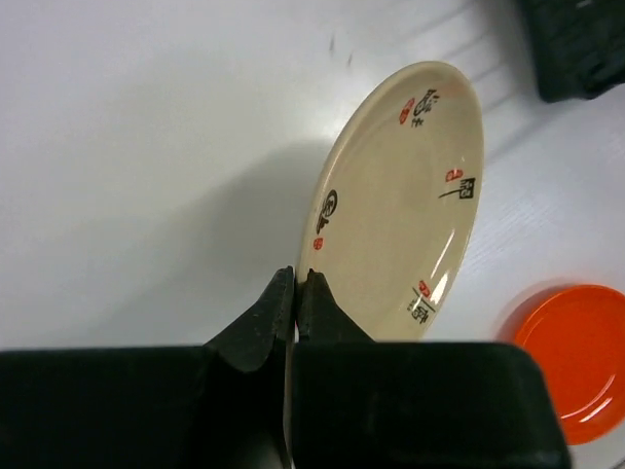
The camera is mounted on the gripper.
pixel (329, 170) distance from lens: 14 cm
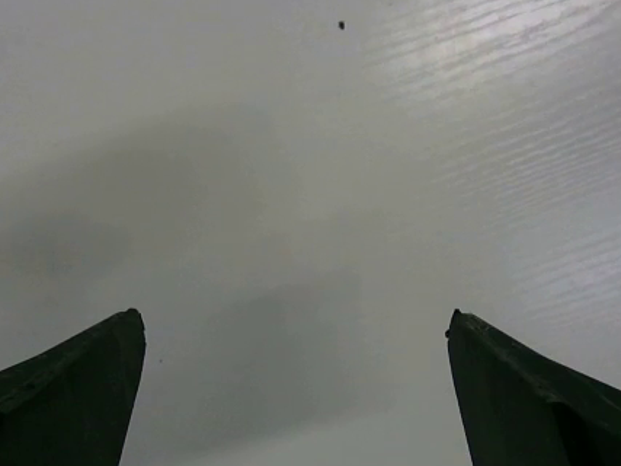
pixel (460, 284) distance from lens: 24 cm
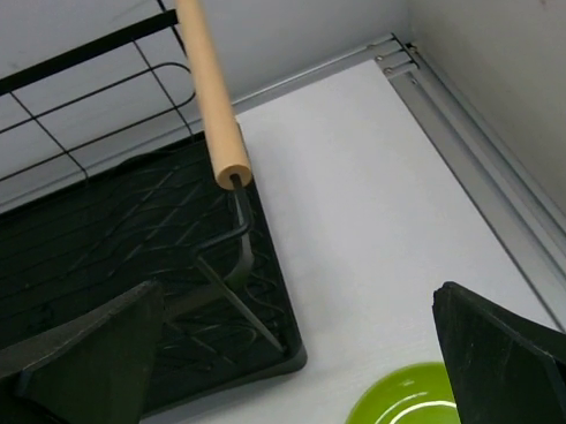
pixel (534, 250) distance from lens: 40 cm
